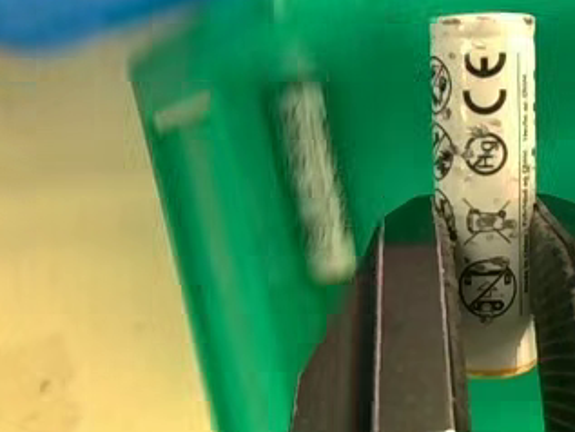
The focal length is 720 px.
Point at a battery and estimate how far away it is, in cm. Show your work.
Location: (485, 187)
Edge pixels: (483, 13), (483, 376)
Size in the image = 376 - 13 = 363 px
Actual size ~ 4.8 cm
Distance = focal length * actual size / size in the image = 720 * 4.8 / 363 = 9.5 cm
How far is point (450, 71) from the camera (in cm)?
9.2
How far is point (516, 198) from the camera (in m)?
0.093
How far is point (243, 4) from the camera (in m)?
0.124
